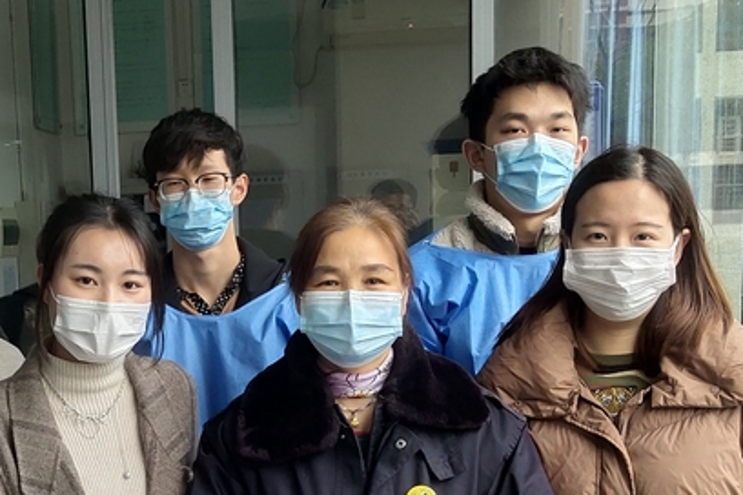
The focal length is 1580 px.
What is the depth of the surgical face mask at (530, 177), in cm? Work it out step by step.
Opposite edges: (495, 168), (576, 168)
Actual size ≈ 12.5 cm
Size in pixels = 576 - 495 = 81 px
Depth = focal length × actual size / size in pixels = 1580 × 12.5 / 81 = 243.8 cm
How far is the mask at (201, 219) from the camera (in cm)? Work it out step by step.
Opposite edges: (159, 213), (234, 213)
Actual size ≈ 12.6 cm
Size in pixels = 234 - 159 = 75 px
Depth = focal length × actual size / size in pixels = 1580 × 12.6 / 75 = 265.4 cm
